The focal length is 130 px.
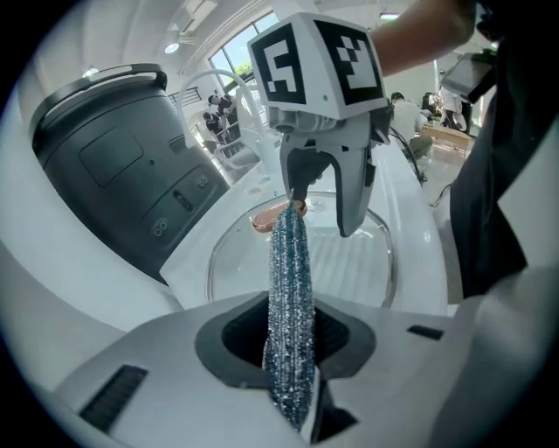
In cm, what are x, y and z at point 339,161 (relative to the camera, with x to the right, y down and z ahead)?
(5.0, -5.4, 10.3)

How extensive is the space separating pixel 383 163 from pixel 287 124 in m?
0.386

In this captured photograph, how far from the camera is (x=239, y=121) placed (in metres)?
0.768

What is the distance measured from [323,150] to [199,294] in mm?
270

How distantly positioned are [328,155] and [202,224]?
331mm

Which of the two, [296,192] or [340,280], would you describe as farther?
[296,192]

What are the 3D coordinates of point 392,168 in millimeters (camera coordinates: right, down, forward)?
(313, -155, 288)

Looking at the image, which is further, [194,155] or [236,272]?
[194,155]

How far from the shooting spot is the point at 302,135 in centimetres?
12.1

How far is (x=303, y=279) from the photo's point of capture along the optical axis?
0.226ft

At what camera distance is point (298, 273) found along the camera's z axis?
0.228 ft

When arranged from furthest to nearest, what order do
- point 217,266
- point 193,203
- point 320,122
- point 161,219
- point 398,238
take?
point 193,203
point 161,219
point 217,266
point 398,238
point 320,122

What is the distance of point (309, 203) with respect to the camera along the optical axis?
314mm

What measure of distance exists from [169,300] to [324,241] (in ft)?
1.107

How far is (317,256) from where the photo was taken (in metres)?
0.216

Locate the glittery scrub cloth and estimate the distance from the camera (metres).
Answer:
[291, 290], 0.065 metres

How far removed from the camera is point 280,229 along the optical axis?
81mm

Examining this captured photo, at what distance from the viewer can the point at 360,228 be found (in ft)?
0.702
